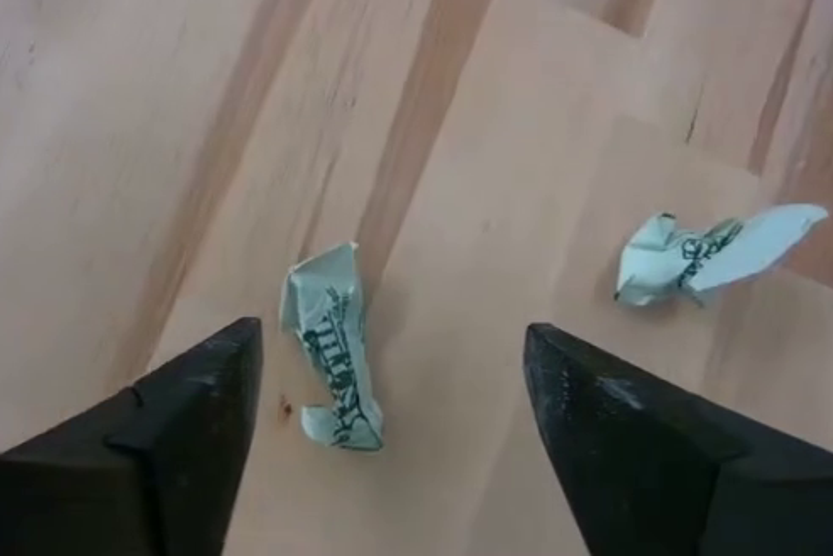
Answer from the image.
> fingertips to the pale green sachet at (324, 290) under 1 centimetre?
No
